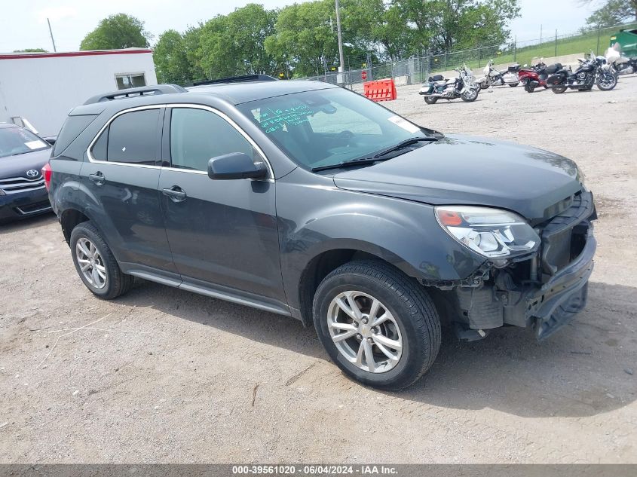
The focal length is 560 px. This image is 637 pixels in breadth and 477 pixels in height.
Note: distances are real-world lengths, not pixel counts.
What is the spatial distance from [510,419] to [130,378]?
8.39ft

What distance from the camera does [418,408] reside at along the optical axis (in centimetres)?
327

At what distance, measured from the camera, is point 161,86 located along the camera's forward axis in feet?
15.6

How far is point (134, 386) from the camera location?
388 cm

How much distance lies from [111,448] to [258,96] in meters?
2.59

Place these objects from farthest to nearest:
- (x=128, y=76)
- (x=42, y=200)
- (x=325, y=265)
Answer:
1. (x=128, y=76)
2. (x=42, y=200)
3. (x=325, y=265)

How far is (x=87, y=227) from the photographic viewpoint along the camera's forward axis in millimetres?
5254

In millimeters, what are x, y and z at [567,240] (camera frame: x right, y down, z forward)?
(1514, 9, 3416)

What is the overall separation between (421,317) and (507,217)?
722 mm

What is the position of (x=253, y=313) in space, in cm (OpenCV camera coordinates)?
(-56, 65, 482)

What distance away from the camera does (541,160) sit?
12.4 ft

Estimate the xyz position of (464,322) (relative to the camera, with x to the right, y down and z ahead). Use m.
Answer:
(0.84, 0.48, 3.21)

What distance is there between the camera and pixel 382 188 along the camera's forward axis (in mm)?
3289

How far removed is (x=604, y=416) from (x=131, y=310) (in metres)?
3.96

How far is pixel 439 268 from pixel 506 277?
394 mm

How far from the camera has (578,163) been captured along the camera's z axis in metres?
8.39

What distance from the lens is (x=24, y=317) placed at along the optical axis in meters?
5.33

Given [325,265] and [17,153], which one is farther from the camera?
[17,153]

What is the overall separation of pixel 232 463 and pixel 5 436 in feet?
5.12

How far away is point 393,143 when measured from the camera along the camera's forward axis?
416cm

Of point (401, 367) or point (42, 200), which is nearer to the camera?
point (401, 367)

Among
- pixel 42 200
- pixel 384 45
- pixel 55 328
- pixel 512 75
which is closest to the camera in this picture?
pixel 55 328

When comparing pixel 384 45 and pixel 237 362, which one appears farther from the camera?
pixel 384 45
